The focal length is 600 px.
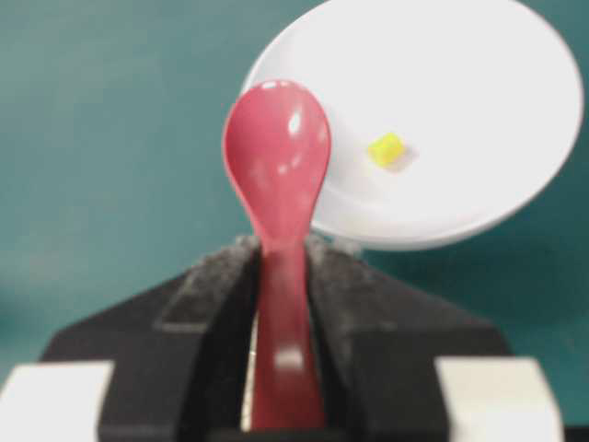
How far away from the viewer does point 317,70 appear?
319 millimetres

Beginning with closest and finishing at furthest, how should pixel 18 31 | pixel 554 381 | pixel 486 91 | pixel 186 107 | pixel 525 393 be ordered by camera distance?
pixel 525 393 < pixel 554 381 < pixel 486 91 < pixel 186 107 < pixel 18 31

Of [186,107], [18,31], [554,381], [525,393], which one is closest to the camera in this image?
[525,393]

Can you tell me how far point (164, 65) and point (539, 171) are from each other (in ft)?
0.865

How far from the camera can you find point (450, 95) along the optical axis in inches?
13.02

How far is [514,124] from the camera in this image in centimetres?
29.8

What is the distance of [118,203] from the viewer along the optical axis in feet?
1.170

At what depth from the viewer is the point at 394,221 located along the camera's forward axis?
291 millimetres

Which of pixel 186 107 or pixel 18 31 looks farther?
pixel 18 31

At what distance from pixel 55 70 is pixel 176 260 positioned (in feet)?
0.643

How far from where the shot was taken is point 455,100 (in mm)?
329

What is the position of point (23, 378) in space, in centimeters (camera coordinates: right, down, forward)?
(-3.4, 1.9, 7.6)

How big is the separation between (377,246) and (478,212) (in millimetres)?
55

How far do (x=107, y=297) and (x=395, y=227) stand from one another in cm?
16.0

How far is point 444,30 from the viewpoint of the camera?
322 mm

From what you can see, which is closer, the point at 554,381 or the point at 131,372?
the point at 131,372

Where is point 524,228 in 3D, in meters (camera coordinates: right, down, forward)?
(0.118, 0.000, 0.302)

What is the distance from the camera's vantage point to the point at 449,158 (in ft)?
1.032

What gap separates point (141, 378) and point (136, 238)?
0.274m

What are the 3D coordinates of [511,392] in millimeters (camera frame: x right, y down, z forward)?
(27, 20, 74)

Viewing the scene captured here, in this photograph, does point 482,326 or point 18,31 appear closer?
point 482,326

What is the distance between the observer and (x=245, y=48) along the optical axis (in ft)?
1.329

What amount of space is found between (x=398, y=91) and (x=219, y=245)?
0.132 metres
